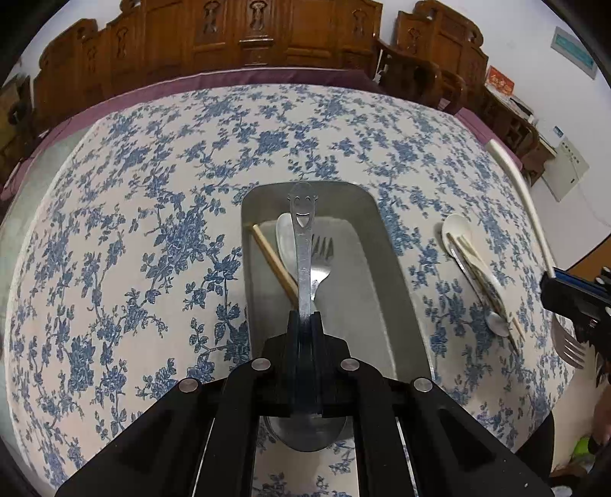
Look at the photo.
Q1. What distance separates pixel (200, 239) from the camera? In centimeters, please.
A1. 23 centimeters.

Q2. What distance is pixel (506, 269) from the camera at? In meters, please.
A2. 0.27 meters.

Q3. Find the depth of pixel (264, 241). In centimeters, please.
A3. 23 centimeters.

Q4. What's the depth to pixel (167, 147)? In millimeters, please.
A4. 298 millimeters.

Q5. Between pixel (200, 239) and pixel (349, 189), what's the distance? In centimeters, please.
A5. 16 centimeters.

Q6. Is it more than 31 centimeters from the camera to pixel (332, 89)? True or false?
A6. True.

